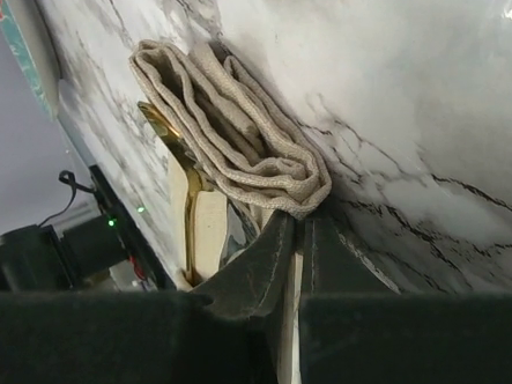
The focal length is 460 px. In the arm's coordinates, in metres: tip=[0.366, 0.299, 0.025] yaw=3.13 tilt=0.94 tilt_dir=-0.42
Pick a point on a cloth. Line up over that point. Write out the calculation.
Cloth: at (247, 146)
Where the gripper would land: (320, 205)
Offset right in the picture ~ -0.020 m
Offset up in the picture ~ 0.020 m
Picture right, in the arm's axes = (cos(yaw), sin(yaw)) = (cos(3.13), sin(3.13)) = (-1.000, 0.012)
Picture up, in the arm's axes = (-sin(yaw), cos(yaw)) = (-0.012, -1.000)
Move = offset right * picture right + offset up * picture up = -0.020 * (-1.000, 0.012) + 0.020 * (-0.012, -1.000) = (0.020, -0.020) m
Target = tip + move = (0.366, 0.299) + (0.020, -0.020) = (0.386, 0.279) m
Distance to move = sqrt(0.020**2 + (-0.020)**2) = 0.028 m
Lined up to begin with (within 0.02 m)? 0.028 >= 0.02, so no
